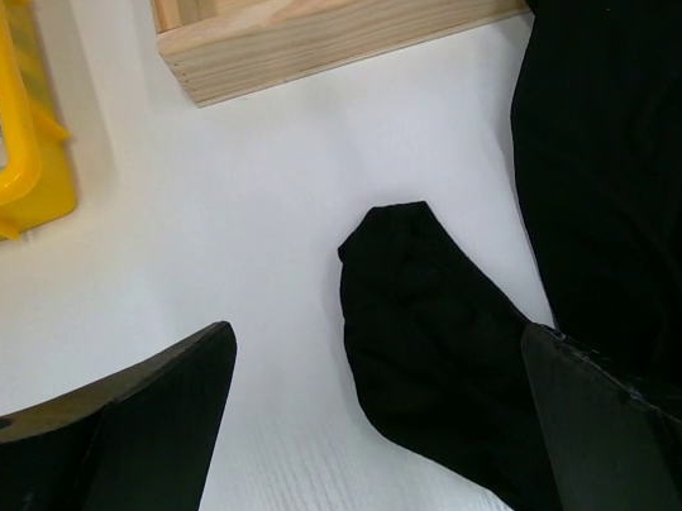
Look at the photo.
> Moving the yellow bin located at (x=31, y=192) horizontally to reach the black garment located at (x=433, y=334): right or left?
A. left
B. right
B
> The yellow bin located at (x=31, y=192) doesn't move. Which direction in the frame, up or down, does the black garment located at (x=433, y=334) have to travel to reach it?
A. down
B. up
B
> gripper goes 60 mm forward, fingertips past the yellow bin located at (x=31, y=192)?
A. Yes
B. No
B
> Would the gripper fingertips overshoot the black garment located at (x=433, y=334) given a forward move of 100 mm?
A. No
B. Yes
B
